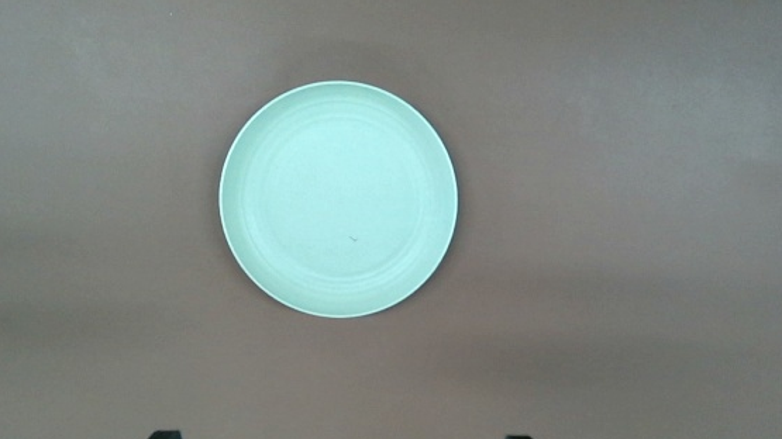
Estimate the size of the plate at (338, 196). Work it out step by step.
True span ≈ 22.6 cm
Edge pixels: (219, 199), (457, 199)
Span in the image = 457 - 219 = 238 px
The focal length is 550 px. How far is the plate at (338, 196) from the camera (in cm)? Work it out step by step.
Depth = focal length * true span / span in the image = 550 * 22.6 / 238 = 52.2 cm
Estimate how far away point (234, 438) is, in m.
0.579
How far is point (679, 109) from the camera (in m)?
0.535
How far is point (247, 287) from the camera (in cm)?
55.2
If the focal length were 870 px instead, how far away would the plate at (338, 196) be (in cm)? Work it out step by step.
Depth = focal length * true span / span in the image = 870 * 22.6 / 238 = 82.6 cm
